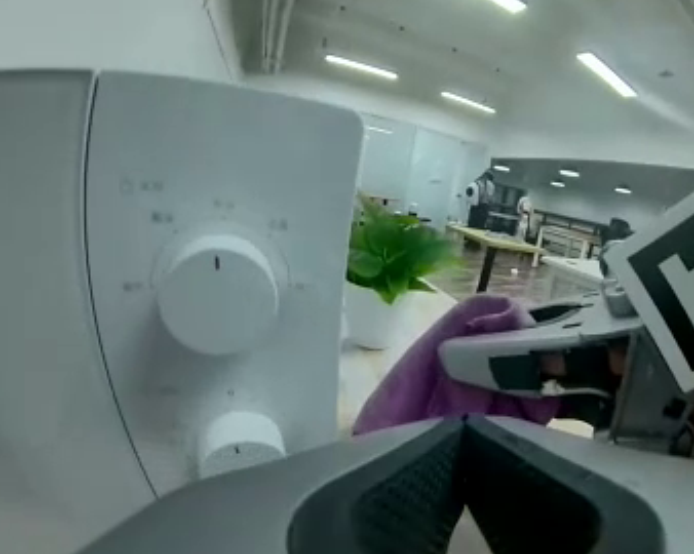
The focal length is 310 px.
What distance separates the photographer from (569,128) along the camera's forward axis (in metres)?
3.938

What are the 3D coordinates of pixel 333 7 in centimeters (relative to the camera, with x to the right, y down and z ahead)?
(-51.2, -414.4, 405.6)

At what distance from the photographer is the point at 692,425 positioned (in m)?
0.078

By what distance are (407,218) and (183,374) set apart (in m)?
0.342

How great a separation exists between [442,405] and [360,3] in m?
5.371

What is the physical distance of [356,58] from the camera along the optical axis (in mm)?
4727

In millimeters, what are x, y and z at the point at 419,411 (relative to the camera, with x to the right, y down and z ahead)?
(44, 89, 191)

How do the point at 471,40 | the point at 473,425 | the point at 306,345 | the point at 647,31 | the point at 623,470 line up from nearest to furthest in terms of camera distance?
the point at 623,470
the point at 473,425
the point at 306,345
the point at 647,31
the point at 471,40

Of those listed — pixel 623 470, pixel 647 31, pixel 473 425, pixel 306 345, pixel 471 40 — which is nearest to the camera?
pixel 623 470

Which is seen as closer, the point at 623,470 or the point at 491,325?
the point at 623,470

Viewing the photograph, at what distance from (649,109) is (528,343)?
5.769 metres

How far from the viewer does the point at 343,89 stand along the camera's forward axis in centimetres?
507.8

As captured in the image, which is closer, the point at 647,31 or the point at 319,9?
the point at 647,31

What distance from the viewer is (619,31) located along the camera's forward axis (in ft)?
6.819

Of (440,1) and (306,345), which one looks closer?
(306,345)

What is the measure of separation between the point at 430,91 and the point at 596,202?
12.000ft

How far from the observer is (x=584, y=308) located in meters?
0.136

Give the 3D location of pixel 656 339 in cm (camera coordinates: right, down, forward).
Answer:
(10.7, 2.5, 7.3)

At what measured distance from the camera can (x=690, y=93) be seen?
83.45 inches

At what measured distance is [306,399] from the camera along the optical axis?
14.7cm

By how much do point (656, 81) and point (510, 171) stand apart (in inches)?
116.04

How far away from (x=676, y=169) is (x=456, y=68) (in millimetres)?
4168

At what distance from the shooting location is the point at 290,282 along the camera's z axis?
128mm
